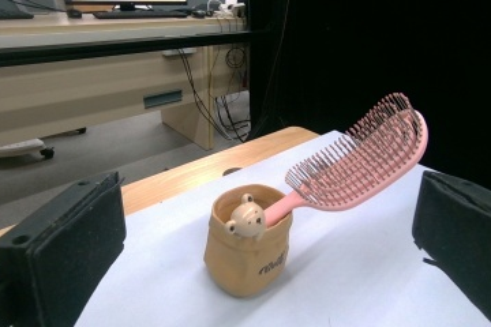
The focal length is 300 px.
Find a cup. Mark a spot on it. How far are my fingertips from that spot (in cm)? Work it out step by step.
Where the fingertips would meet: at (263, 180), depth ≈ 11.2 cm
Cup: at (247, 251), depth ≈ 24.7 cm
Ahead = object depth - fingertip depth = 24.7 - 11.2 = 13.5 cm
Right of the fingertips ≈ 0.0 cm
Down from the fingertips ≈ 6.7 cm
Straight-line distance = sqrt(ahead^2 + right^2 + down^2) = sqrt(13.5^2 + 0.0^2 + 6.7^2) = 15.1 cm
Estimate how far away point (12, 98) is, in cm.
110.3
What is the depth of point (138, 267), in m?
0.30
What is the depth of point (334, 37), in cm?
132.6
